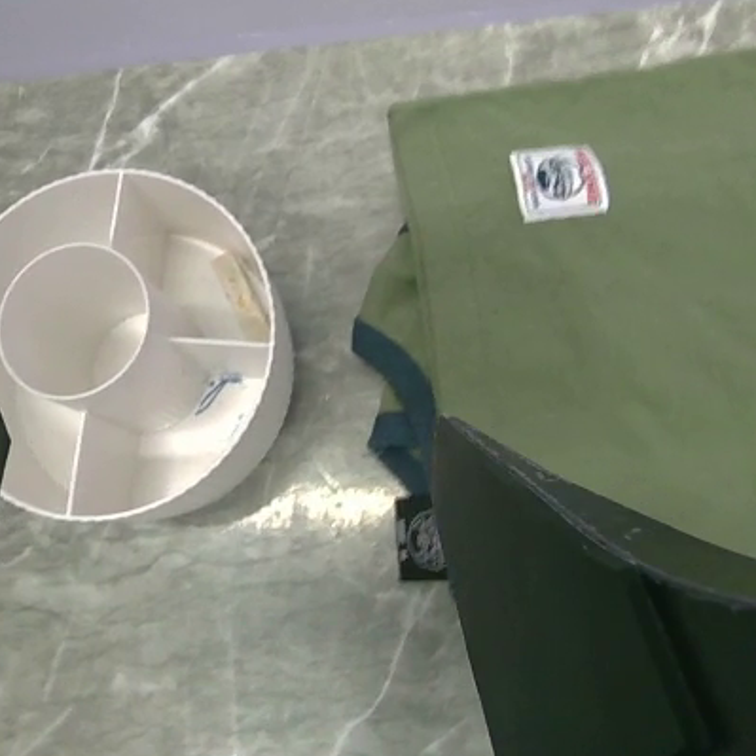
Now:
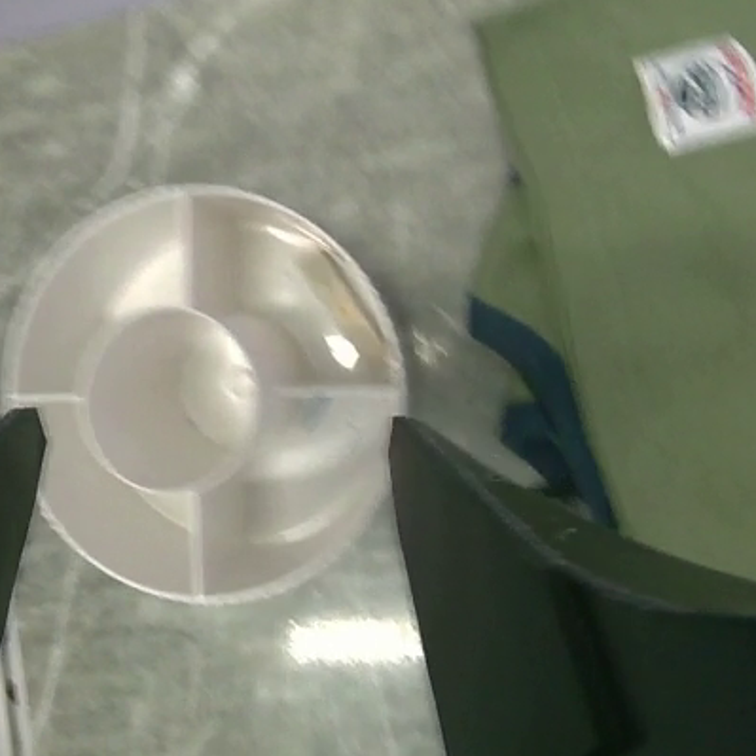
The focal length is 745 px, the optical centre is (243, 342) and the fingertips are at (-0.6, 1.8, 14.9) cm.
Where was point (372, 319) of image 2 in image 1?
[264, 310]
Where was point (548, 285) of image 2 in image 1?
[422, 314]
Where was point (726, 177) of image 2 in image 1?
[570, 245]
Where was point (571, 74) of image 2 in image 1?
[457, 155]
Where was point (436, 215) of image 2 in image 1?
[339, 255]
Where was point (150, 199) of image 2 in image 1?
[93, 173]
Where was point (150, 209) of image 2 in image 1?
[91, 180]
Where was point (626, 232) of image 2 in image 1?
[487, 278]
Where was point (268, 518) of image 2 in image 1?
[153, 484]
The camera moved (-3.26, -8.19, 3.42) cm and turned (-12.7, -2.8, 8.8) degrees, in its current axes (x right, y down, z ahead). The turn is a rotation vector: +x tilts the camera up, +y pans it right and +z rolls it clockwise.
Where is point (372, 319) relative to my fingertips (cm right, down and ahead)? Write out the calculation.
Match in image 1: (264, 310)
Lens distortion: small
With the camera's turn undone = (264, 310) rotated by (12.7, 2.8, -8.8) degrees = (284, 135)
Shift in y = 135 - 319 = -184 px
Pixels from centre = 135 - 342 = -207 px
Depth = (focal length × move down - pixels from centre × move ahead) / shift = (745 × (-8.19) - (-207) × 3.42) / (-184) = (-6101.55 - (-707.94)) / (-184) = -5393.61 / (-184) = 29.3 cm
Right of the camera = (x - centre x) × depth / focal length = (372 - 243) × 29.3 / 745 = 5.1 cm
Down from the camera = (y - centre y) × depth / focal length = (319 - 342) × 29.3 / 745 = -0.9 cm
From the fingertips = (right, down, depth) - fingertips = (5.1, -0.9, 29.3) - (-0.6, 1.8, 14.9) = (5.7, -2.7, 14.4) cm
Would the fingertips close on that exact spot? no
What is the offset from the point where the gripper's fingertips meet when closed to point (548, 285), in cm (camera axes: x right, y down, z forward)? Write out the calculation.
Match in image 1: (422, 314)
Lens distortion: small
With the camera's turn undone = (422, 314) rotated by (12.7, 2.8, -8.8) degrees = (449, 112)
Shift in y = 112 - 285 = -173 px
Pixels from centre = 112 - 342 = -230 px
Depth = (focal length × move down - pixels from centre × move ahead) / shift = (745 × (-8.19) - (-230) × 3.42) / (-173) = (-6101.55 - (-786.6)) / (-173) = -5314.95 / (-173) = 30.7 cm
Right of the camera = (x - centre x) × depth / focal length = (548 - 243) × 30.7 / 745 = 12.6 cm
Down from the camera = (y - centre y) × depth / focal length = (285 - 342) × 30.7 / 745 = -2.3 cm
From the fingertips = (right, down, depth) - fingertips = (12.6, -2.3, 30.7) - (-0.6, 1.8, 14.9) = (13.2, -4.1, 15.8) cm
Would the fingertips close on that exact spot? no
